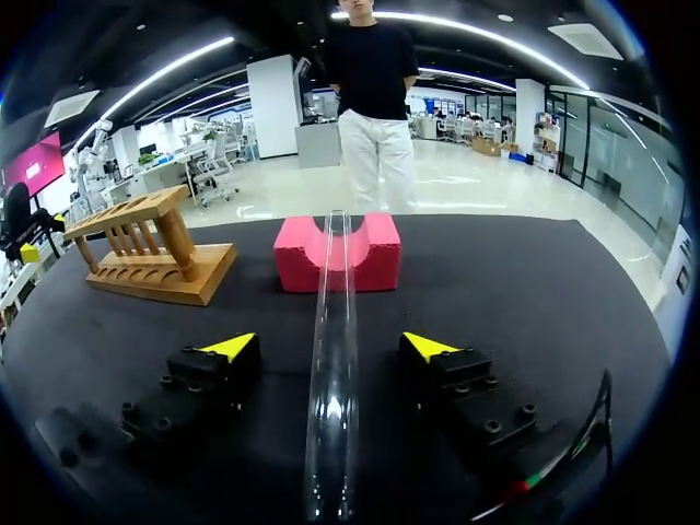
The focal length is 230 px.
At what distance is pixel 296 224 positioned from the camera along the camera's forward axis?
0.531ft

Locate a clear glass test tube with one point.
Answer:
[334,361]

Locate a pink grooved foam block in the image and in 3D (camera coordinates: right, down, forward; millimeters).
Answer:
[376, 260], at (26, 4, 144)

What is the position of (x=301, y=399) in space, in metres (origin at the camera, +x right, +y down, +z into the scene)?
(-0.017, 0.072, 0.097)

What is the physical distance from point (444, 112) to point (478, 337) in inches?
283.39

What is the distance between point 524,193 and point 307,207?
9.961ft

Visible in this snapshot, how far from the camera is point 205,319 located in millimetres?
143

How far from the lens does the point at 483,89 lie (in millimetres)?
4285

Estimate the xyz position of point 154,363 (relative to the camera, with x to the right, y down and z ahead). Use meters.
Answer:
(-0.123, 0.074, 0.108)

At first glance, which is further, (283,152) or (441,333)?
(283,152)

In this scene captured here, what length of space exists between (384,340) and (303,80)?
5739 millimetres

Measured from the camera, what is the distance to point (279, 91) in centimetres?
383.9

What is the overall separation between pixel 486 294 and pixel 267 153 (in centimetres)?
526.9

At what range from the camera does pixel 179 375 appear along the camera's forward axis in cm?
6.5

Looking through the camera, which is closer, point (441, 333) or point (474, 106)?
point (441, 333)

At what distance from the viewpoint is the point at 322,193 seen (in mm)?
2594

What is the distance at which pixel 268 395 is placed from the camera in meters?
0.10

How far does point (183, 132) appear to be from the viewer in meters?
3.37

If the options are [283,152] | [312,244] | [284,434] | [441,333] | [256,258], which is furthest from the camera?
[283,152]
